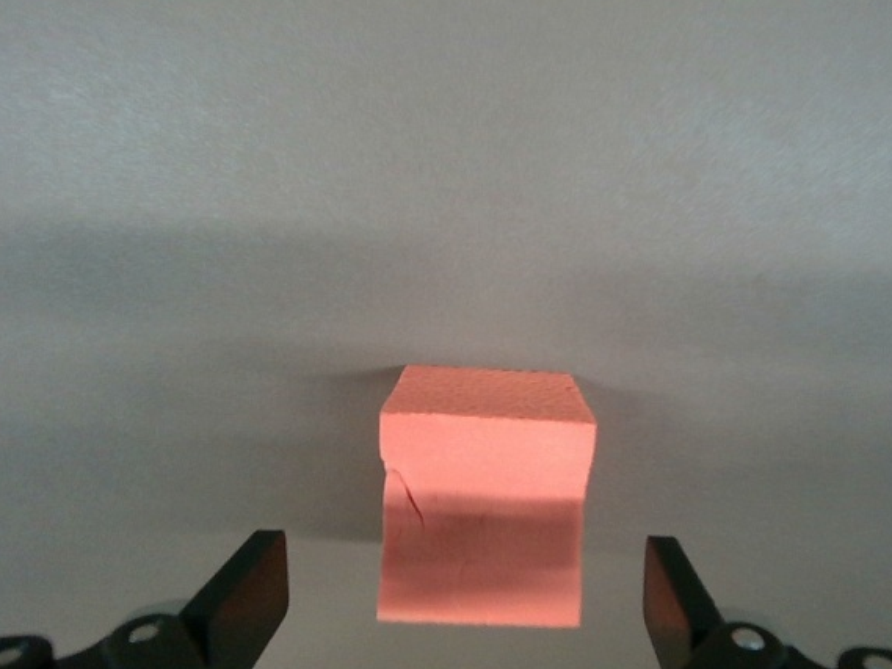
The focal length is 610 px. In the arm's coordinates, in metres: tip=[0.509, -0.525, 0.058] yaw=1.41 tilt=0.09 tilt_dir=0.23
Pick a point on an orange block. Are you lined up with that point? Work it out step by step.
Orange block: pixel (488, 450)
Going straight down, the gripper lands at: (467, 553)
Offset right in the image ≈ 0.006 m
Offset up in the image ≈ 0.031 m
Image right, in the arm's axes = (cos(yaw), sin(yaw)) = (cos(1.41), sin(1.41)) = (0.160, 0.987)
Image up, in the arm's axes = (-sin(yaw), cos(yaw)) = (-0.987, 0.160)
Move = offset right * image right + offset up * image up = 0.006 * (0.160, 0.987) + 0.031 * (-0.987, 0.160) = (-0.030, 0.011) m
Goal = tip + move = (0.509, -0.525) + (-0.030, 0.011) = (0.479, -0.514) m
Length of the move = sqrt((-0.030)^2 + 0.011^2) = 0.032 m
Lined up (within 0.02 m)? 0.032 >= 0.02, so no
